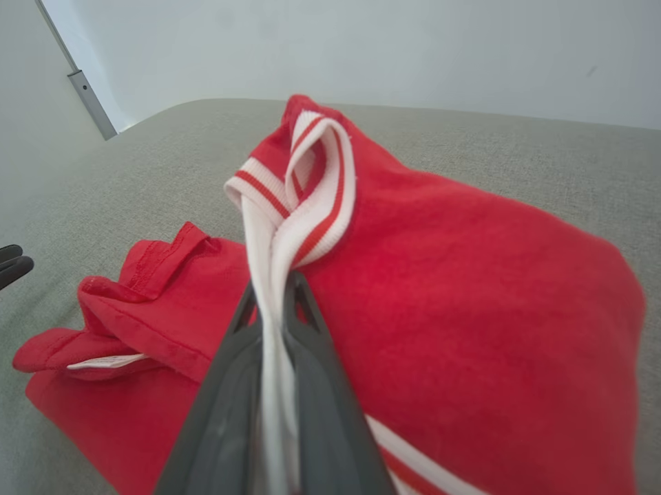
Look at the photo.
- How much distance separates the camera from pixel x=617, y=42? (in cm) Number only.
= 41.4
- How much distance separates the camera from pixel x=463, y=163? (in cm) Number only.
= 23.2
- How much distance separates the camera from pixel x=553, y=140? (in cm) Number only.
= 23.1
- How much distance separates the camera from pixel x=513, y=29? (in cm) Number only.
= 45.3
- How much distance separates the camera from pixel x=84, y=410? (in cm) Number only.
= 15.8
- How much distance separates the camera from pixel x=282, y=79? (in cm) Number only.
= 65.3
